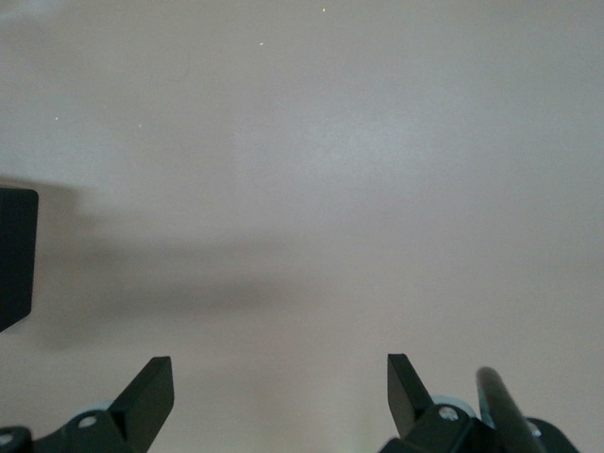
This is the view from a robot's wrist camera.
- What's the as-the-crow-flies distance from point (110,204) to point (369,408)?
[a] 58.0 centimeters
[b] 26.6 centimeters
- a
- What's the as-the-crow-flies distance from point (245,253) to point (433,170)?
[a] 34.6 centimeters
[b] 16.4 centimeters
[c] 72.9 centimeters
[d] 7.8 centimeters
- a
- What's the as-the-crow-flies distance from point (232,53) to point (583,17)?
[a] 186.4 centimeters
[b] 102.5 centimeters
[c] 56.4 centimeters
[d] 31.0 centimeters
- c
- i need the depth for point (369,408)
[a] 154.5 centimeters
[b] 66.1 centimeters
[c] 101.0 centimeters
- b
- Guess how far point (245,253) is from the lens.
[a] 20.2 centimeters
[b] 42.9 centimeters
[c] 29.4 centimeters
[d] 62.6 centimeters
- d
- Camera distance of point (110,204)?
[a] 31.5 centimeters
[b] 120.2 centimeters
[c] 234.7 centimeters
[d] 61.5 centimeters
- d
